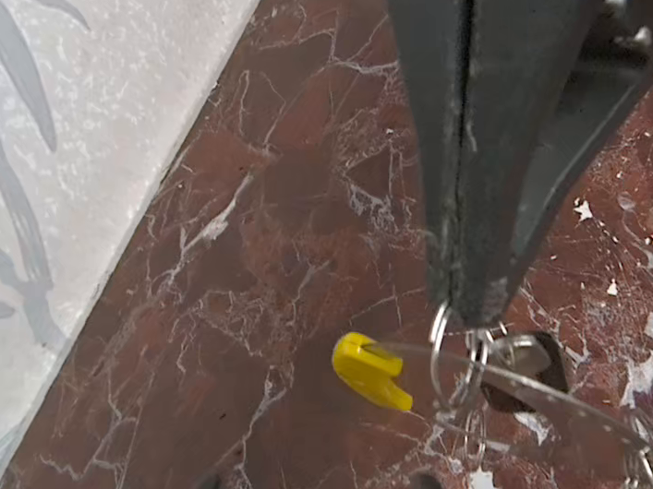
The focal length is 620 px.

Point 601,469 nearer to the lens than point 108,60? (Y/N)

Y.

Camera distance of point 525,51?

Approximately 0.103 meters.

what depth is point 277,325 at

Approximately 0.447 meters.

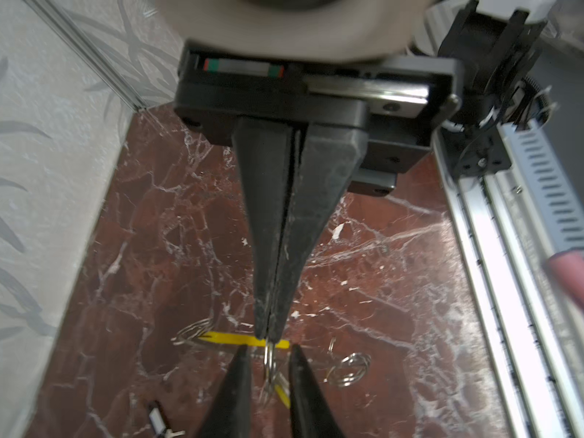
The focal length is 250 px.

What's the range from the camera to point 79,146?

Approximately 0.560 meters.

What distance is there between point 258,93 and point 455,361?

Approximately 0.348 meters.

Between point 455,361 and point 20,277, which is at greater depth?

Point 20,277.

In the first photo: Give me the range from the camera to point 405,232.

Approximately 0.430 meters.

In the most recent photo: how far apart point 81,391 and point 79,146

Approximately 0.503 meters.

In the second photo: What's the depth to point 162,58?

Approximately 0.627 meters.

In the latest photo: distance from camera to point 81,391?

Approximately 0.392 meters.

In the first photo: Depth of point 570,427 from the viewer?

Approximately 0.321 meters.

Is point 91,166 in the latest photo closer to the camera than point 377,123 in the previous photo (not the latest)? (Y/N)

N.

